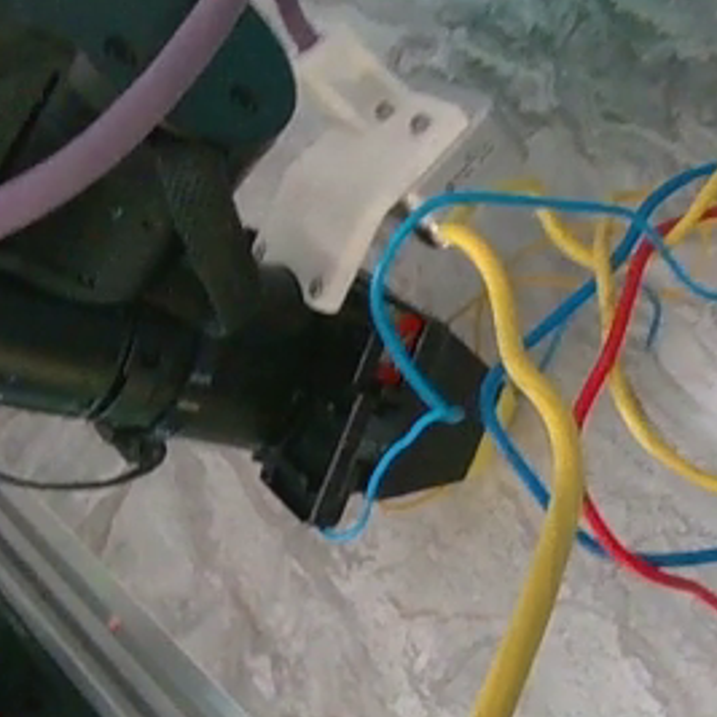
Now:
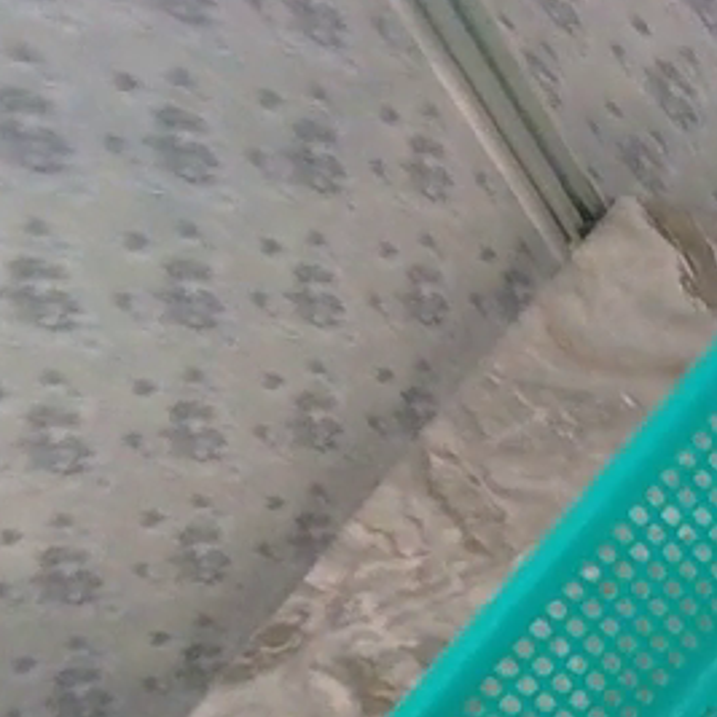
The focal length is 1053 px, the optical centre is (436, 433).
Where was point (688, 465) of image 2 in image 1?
out of view
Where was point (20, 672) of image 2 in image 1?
out of view
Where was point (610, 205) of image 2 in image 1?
out of view
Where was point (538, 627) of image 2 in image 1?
out of view
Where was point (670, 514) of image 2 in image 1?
out of view
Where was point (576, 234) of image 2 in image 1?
out of view
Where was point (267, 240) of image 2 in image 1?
out of view
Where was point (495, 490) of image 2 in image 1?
out of view
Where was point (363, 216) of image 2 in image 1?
out of view
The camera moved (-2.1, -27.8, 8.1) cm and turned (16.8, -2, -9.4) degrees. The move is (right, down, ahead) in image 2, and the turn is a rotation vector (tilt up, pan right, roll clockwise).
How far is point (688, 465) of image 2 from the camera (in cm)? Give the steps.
Same point in image 1: out of view, so can't triangulate
Estimated depth ~ 44.9 cm
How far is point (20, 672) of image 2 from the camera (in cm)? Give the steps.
Same point in image 1: out of view, so can't triangulate
Estimated depth ~ 63.8 cm
